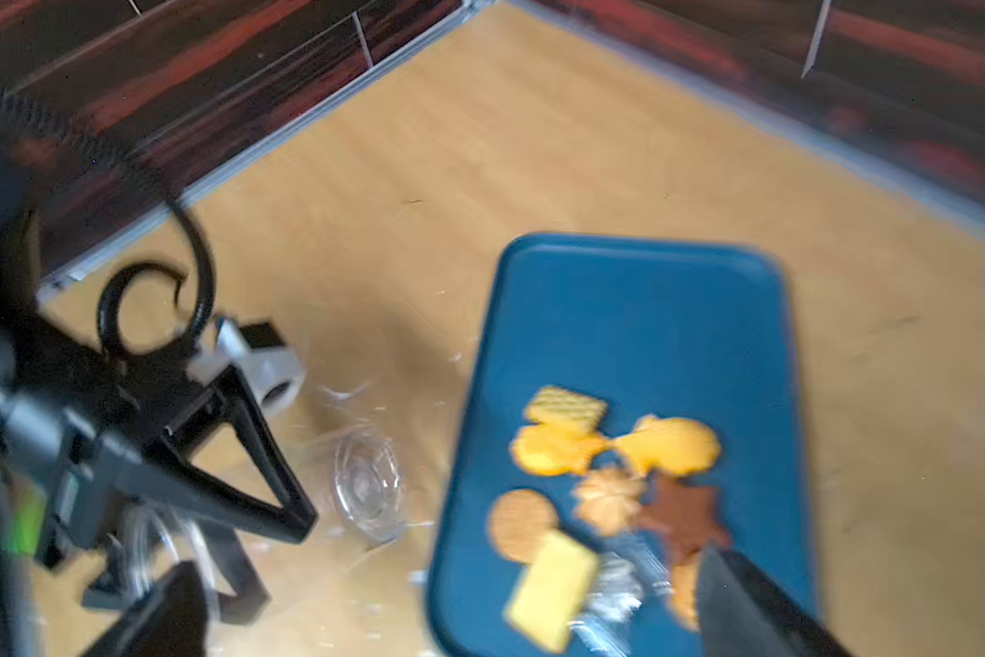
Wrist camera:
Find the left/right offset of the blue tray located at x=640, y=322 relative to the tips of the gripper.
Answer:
right: 0.149 metres
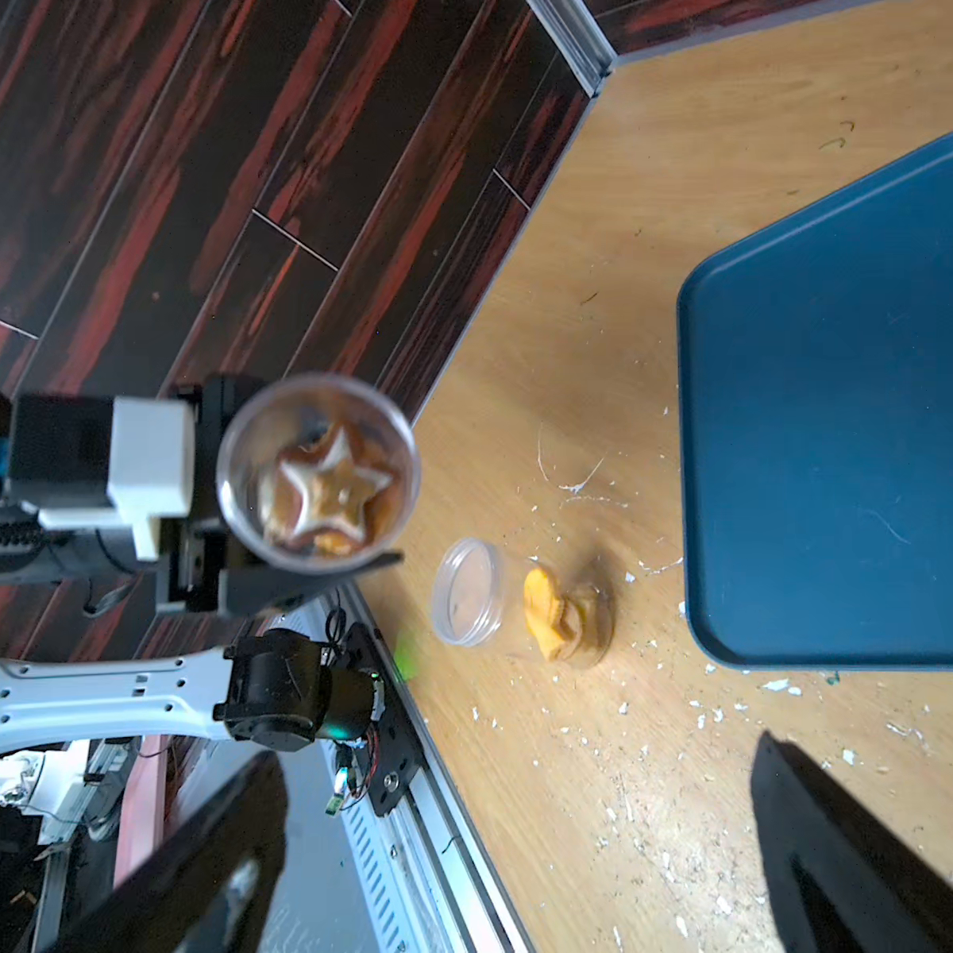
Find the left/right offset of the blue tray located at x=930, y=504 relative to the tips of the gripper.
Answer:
right: 0.222 metres
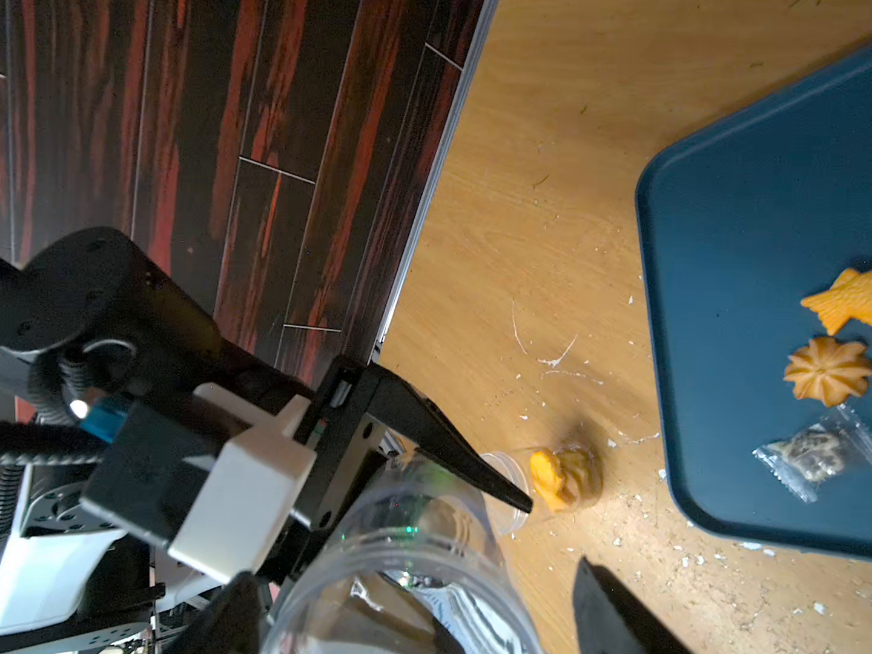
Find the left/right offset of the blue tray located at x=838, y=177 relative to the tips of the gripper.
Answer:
right: 0.290 metres
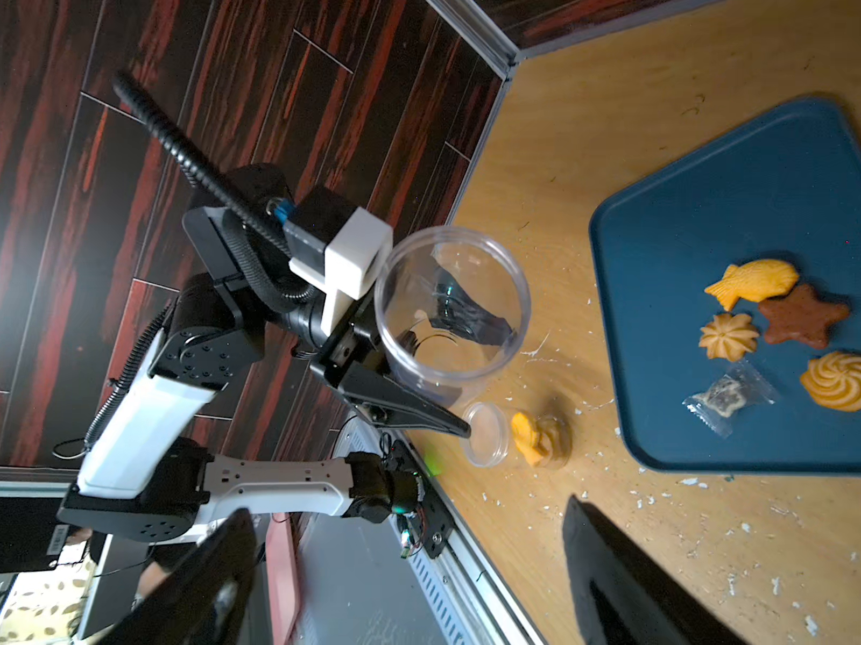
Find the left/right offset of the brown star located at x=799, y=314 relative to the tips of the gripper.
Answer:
right: 0.318 metres
